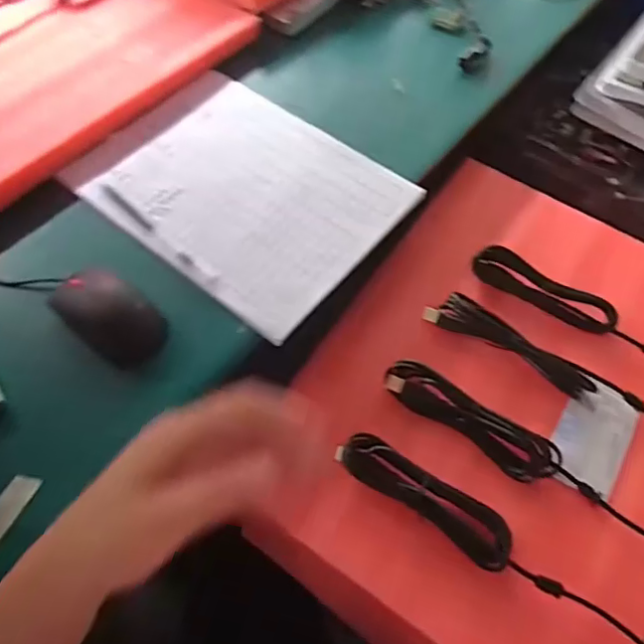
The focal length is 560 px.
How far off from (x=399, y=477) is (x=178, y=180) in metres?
0.343

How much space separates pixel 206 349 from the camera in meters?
0.467

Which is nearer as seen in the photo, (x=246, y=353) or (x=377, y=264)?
(x=246, y=353)

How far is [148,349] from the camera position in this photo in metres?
0.460

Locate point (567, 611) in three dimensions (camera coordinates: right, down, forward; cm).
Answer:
(18.1, 21.1, 40.9)

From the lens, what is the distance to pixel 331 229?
1.684 ft

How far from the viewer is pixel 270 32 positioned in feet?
2.119

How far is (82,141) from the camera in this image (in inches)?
21.55

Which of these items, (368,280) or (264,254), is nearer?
(264,254)

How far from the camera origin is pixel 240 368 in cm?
47.6

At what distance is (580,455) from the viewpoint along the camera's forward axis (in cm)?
46.8

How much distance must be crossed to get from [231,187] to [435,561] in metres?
0.373

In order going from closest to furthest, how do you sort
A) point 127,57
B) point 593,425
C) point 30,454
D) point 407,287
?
point 30,454 < point 593,425 < point 407,287 < point 127,57

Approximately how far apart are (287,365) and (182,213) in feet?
0.572

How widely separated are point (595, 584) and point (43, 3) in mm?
786

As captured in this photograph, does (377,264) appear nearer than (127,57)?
Yes

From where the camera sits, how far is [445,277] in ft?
1.817

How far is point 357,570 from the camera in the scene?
1.441 ft

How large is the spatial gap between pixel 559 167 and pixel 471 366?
34.6 cm

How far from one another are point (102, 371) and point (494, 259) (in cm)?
36.5

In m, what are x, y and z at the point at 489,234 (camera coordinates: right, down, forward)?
(0.178, -0.094, 0.576)

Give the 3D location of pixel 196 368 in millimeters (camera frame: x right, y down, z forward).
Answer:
(-100, 36, 465)

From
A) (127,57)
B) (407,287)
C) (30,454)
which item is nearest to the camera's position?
(30,454)
